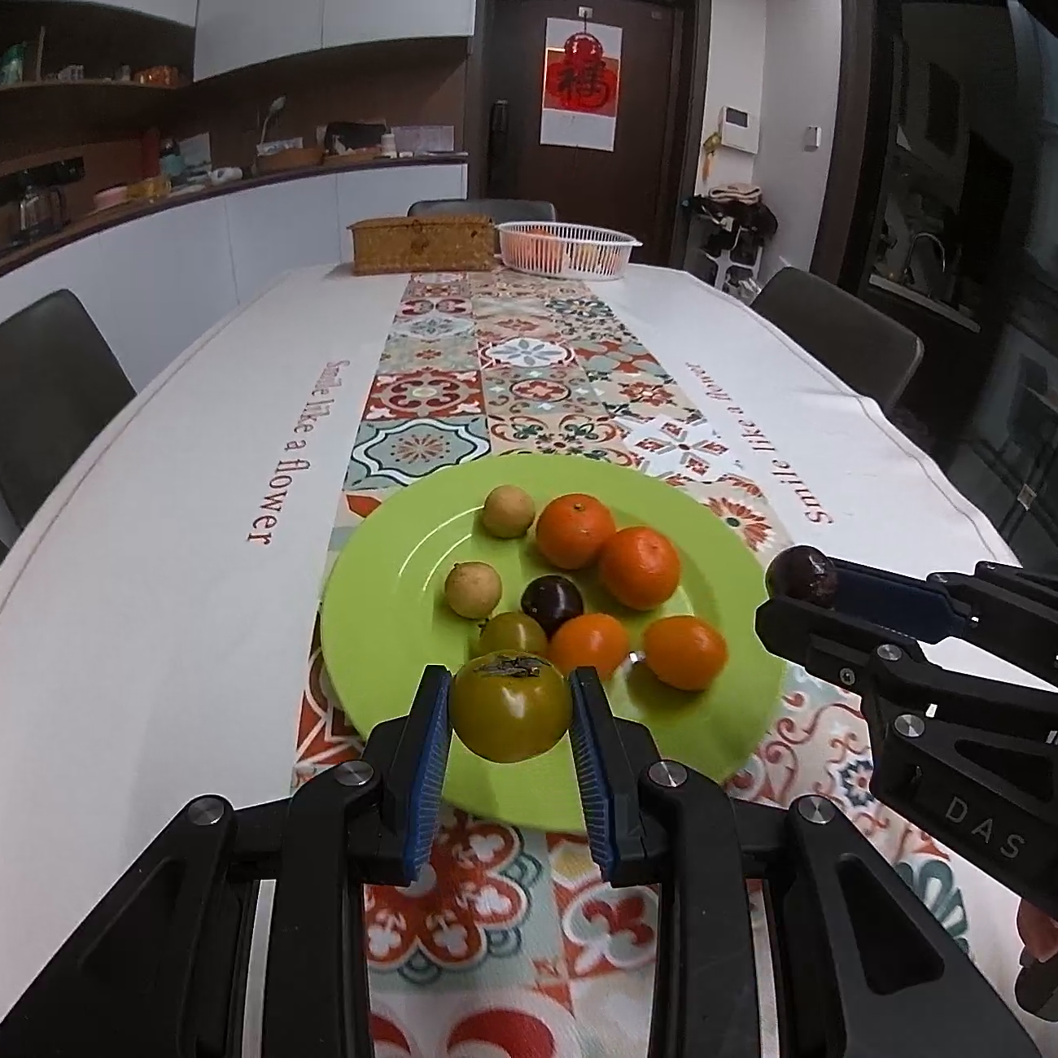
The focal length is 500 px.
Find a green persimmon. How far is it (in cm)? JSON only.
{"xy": [512, 706], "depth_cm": 10.6}
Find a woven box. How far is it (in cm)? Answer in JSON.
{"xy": [424, 242], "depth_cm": 75.0}
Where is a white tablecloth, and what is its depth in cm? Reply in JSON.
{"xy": [150, 530], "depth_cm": 27.9}
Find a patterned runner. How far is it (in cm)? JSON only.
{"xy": [435, 391], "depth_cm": 41.7}
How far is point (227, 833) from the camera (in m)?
0.059
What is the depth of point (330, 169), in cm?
129.9
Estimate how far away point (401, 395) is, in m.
0.412
